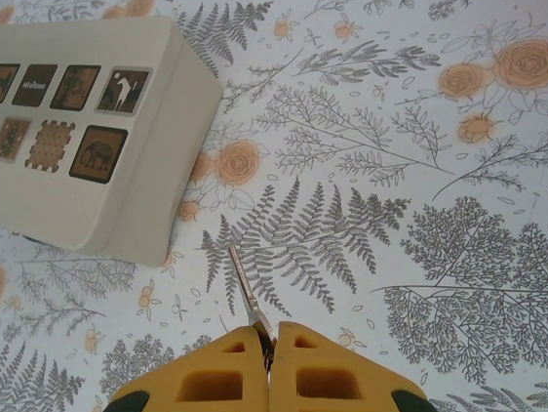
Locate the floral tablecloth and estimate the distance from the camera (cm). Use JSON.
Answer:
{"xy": [460, 267], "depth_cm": 23.5}

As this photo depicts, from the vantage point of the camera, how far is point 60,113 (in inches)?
11.21

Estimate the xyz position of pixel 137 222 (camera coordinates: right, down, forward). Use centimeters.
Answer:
(-9.8, 1.2, 27.6)

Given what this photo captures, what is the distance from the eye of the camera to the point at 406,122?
0.903 ft

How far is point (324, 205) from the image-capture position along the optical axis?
27.8 centimetres

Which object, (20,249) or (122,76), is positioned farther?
(20,249)

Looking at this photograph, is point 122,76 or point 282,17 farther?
point 282,17

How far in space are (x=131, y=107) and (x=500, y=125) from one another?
0.245 meters

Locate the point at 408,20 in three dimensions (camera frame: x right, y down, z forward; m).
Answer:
(0.104, -0.145, 0.300)

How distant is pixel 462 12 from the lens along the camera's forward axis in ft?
0.936

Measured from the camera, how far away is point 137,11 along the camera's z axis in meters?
0.429

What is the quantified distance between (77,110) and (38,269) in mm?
178

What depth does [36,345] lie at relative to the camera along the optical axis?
33.6 centimetres

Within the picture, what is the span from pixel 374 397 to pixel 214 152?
11.27 inches

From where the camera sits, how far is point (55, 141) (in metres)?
0.278

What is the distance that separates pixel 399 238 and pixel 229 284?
126 millimetres

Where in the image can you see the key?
[245, 287]

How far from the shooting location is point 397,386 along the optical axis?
66mm

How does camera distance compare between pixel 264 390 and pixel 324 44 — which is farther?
pixel 324 44
